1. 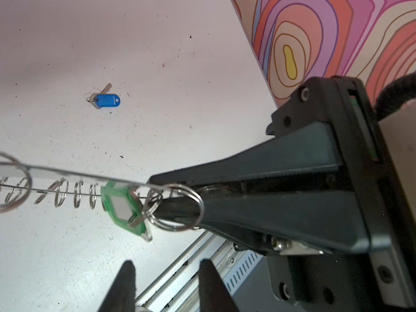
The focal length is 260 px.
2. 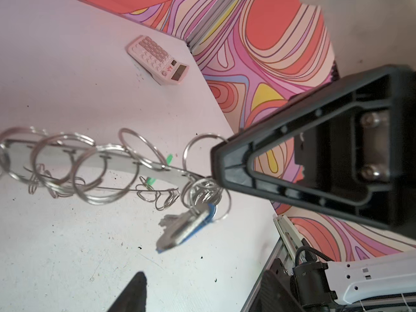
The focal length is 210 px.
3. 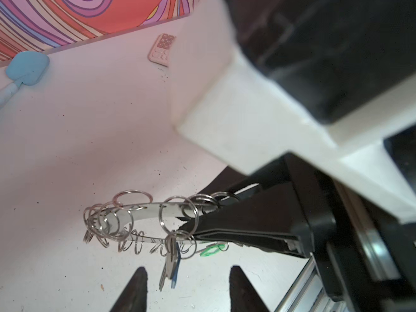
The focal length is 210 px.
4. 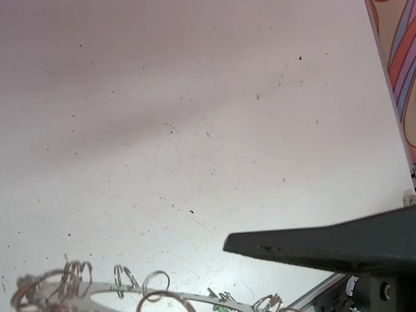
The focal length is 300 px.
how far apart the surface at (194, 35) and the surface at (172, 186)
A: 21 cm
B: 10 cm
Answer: A
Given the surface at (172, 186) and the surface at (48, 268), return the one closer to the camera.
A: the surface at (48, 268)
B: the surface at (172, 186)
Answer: A
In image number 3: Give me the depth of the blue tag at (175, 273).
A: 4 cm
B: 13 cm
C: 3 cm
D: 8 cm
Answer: B
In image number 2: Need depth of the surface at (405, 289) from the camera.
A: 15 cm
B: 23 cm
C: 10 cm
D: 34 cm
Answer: D
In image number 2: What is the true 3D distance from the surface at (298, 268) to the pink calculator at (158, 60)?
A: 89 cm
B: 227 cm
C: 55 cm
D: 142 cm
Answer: C
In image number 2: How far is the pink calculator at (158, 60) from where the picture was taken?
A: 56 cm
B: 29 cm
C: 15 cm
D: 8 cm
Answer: A
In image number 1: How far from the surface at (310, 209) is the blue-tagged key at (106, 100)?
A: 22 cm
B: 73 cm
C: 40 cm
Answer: C
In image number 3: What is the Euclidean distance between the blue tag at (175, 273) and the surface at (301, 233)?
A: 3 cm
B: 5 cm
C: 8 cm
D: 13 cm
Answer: C
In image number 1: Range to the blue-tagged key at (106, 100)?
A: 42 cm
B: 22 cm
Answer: A
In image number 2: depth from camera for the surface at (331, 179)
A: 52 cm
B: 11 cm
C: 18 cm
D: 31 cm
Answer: B
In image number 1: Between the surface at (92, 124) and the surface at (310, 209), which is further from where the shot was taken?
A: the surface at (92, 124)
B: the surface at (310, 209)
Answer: A
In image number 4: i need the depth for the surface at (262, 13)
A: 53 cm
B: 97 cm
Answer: A
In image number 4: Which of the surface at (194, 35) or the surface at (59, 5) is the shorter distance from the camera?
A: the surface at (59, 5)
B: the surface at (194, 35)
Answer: A
